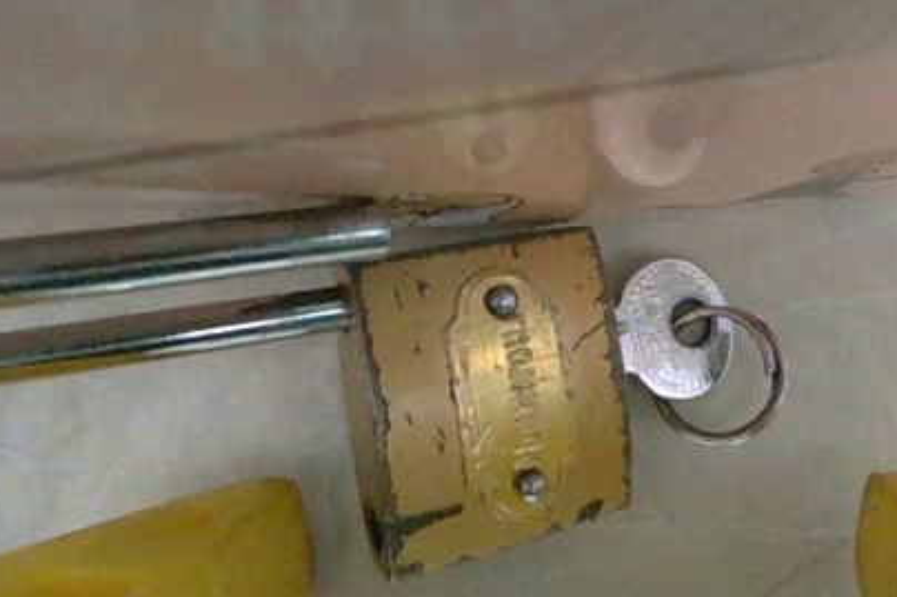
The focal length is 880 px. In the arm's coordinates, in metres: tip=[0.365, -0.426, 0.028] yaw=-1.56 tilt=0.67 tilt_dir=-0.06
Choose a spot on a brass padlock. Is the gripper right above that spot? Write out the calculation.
Brass padlock: pixel (485, 380)
Where the gripper would land: (581, 523)
Gap right in the image: about -0.010 m
Gap up in the image: about 0.015 m
Image right, in the arm's axes = (cos(yaw), sin(yaw)) = (cos(-1.56), sin(-1.56)) = (0.011, -1.000)
Image up, in the arm's axes = (-sin(yaw), cos(yaw)) = (1.000, 0.011)
Move = gap right * image right + gap up * image up = -0.010 * (0.011, -1.000) + 0.015 * (1.000, 0.011) = (0.015, 0.010) m
New position = tip + move = (0.365, -0.426) + (0.015, 0.010) = (0.380, -0.416) m
Length of the move = sqrt(0.015^2 + 0.010^2) = 0.018 m
Lined up (within 0.02 m)? 0.018 < 0.02, so yes
